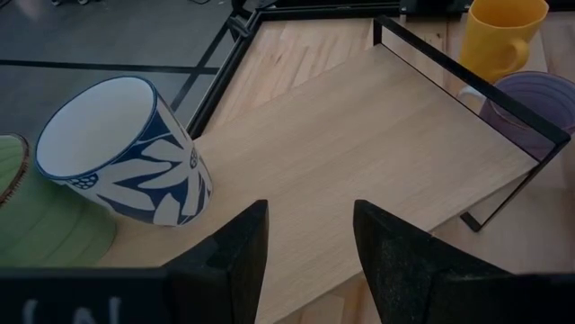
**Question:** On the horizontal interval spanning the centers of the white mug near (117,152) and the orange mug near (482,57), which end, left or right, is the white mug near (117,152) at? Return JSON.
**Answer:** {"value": "left"}

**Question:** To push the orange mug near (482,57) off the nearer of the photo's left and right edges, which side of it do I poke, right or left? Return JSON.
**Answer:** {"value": "left"}

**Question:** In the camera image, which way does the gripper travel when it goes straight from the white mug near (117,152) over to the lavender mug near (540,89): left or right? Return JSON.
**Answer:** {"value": "right"}

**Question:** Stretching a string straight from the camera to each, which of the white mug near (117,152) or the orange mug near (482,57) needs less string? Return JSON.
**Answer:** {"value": "the white mug"}

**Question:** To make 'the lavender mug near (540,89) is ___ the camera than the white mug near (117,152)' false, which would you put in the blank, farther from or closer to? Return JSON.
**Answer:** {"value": "closer to"}

